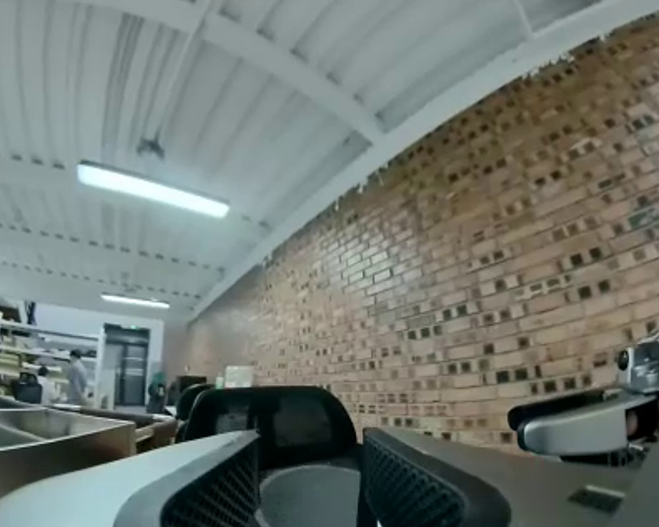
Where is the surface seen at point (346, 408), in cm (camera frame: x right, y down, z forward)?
(11.1, 84.8, 132.1)

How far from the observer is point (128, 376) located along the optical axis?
13.458 ft

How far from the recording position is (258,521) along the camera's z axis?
59.6 cm

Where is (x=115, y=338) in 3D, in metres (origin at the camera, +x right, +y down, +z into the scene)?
(-4.572, 1.447, 4.169)

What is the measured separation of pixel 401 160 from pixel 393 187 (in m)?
0.19

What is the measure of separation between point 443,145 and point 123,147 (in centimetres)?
238.3

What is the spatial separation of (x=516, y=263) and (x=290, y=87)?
167.3cm

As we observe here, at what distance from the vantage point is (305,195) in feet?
8.43

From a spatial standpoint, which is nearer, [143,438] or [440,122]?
[143,438]

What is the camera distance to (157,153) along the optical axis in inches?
55.39

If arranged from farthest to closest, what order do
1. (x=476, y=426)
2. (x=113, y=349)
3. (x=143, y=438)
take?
(x=113, y=349), (x=476, y=426), (x=143, y=438)

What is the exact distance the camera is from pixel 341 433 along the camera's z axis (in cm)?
43.2

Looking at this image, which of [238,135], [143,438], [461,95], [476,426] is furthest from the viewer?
[238,135]

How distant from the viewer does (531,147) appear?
94.5 cm

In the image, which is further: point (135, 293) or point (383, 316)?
point (135, 293)

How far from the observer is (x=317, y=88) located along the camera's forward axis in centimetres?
144.8

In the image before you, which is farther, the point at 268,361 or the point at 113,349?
the point at 113,349

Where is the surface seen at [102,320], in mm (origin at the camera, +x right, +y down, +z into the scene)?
(-4786, 1022, 4060)

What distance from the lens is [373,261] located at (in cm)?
149.3

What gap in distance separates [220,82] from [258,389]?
1.85 meters

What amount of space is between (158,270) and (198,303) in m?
1.43

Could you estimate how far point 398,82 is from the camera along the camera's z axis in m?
1.54

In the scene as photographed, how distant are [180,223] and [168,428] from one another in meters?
2.83
